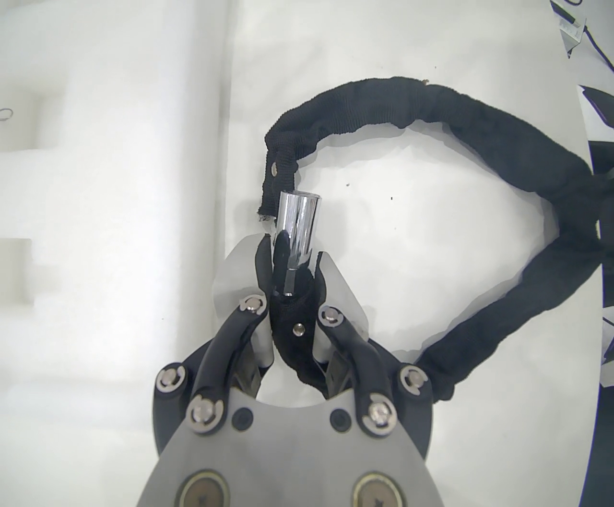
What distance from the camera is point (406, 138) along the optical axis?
0.145 m

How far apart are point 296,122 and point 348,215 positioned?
0.200 ft

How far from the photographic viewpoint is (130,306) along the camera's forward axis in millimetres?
106

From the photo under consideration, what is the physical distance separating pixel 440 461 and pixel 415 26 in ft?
0.976

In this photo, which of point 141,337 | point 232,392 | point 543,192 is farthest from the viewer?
point 543,192

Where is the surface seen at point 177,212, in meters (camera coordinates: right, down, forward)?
(-0.054, -0.021, 0.106)

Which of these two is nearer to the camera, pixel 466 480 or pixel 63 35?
pixel 63 35

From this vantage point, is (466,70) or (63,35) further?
(466,70)

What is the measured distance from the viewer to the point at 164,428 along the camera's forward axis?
0.061m

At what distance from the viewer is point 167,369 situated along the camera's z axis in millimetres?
74

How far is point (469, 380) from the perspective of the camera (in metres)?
0.145

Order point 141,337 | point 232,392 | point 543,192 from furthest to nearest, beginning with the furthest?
point 543,192
point 141,337
point 232,392

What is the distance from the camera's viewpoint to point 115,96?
0.356 feet

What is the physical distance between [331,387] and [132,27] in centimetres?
19.8

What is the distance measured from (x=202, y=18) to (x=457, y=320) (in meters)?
0.230

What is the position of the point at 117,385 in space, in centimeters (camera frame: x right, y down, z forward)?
(-8.4, 6.1, 10.5)

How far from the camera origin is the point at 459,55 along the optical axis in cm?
14.5

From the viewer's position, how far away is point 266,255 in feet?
0.382

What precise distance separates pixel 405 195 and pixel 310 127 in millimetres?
73

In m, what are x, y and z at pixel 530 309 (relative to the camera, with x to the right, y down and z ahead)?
(0.143, 0.031, 0.129)

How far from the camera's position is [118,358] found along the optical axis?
0.348 feet

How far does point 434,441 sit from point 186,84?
0.255 metres
